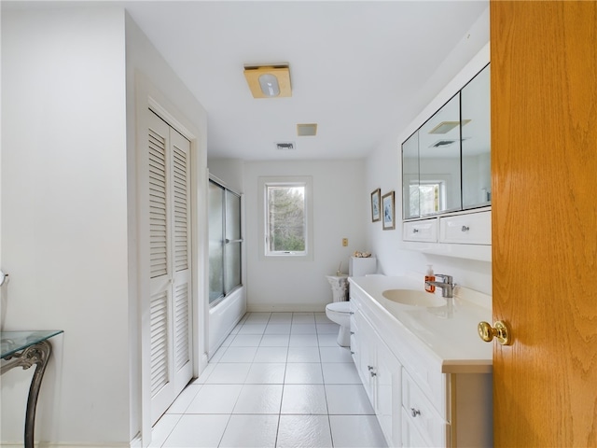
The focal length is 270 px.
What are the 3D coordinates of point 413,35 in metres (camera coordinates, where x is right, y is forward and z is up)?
(0.64, 1.49, 1.05)

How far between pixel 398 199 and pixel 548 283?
200 cm

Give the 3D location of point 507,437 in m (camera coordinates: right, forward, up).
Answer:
(0.58, 0.74, -0.59)

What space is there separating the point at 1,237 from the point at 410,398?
2.03m

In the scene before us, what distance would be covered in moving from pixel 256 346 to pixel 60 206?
7.07 ft

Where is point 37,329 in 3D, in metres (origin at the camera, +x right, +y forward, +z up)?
(-1.28, 1.32, -0.52)

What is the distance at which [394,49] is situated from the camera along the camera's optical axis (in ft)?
5.27

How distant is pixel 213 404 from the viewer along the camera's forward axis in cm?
188

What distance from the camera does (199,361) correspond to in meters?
2.24

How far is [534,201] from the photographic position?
0.62 meters

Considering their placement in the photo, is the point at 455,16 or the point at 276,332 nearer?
the point at 455,16

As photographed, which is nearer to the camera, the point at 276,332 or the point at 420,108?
the point at 420,108

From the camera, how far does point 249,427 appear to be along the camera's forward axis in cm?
166

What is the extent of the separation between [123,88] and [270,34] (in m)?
0.81

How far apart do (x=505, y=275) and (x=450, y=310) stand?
74cm

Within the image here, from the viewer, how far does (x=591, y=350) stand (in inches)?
19.9

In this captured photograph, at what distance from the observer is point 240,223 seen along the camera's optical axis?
3963 millimetres

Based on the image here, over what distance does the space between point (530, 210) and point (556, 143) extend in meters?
0.16

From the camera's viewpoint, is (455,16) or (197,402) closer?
(455,16)

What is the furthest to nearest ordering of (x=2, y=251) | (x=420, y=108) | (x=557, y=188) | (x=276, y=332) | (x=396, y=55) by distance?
(x=276, y=332) > (x=420, y=108) > (x=396, y=55) > (x=2, y=251) > (x=557, y=188)

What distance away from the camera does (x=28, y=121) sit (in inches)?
51.7

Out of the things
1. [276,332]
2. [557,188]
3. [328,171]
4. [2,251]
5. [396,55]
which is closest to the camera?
[557,188]

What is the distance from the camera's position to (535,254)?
62cm
